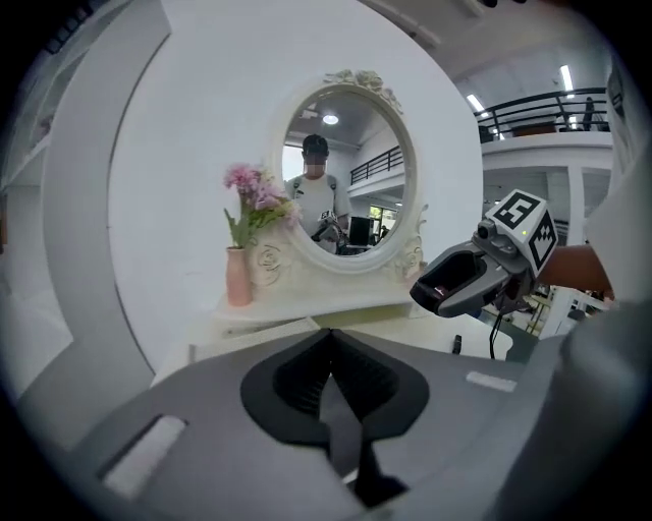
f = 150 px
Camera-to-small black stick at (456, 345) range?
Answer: 0.312 m
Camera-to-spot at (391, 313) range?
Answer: 0.514 m
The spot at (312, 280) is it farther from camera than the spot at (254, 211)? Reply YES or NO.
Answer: YES
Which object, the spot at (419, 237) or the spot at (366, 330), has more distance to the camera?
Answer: The spot at (419, 237)
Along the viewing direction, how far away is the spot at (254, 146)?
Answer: 0.327 m
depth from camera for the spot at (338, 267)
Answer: 0.458 m
